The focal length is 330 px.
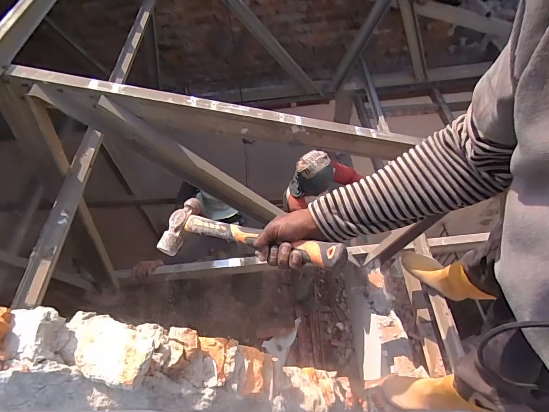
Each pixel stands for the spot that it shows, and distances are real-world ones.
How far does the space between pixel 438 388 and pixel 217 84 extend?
1.952 meters

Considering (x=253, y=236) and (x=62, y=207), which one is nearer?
(x=253, y=236)

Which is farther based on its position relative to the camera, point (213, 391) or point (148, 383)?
point (213, 391)

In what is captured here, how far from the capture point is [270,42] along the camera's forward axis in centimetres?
199.5

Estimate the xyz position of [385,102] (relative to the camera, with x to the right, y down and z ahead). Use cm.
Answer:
(79.0, -73.3, 236.3)

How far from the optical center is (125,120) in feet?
2.566

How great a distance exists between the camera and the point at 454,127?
1.406 ft

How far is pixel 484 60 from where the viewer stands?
201.7cm

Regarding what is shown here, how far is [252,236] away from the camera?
0.538 metres

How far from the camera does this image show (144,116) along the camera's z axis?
0.802m

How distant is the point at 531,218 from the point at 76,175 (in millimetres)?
1004

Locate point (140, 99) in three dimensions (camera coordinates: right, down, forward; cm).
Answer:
(-31.0, -24.7, 77.1)

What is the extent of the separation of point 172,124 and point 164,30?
5.135 feet

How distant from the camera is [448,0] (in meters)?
1.891

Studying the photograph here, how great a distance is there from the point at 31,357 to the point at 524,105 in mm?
654

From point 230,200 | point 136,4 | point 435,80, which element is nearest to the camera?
point 230,200

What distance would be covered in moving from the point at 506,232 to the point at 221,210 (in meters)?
1.333

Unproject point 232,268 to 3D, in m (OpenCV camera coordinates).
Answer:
(-0.188, 0.278, 1.471)

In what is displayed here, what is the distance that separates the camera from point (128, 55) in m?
1.285

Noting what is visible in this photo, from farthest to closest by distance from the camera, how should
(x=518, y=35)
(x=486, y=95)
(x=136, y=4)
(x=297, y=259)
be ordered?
(x=136, y=4)
(x=297, y=259)
(x=486, y=95)
(x=518, y=35)

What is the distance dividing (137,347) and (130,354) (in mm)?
14

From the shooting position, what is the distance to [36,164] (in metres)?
0.874

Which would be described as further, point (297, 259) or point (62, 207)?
point (62, 207)
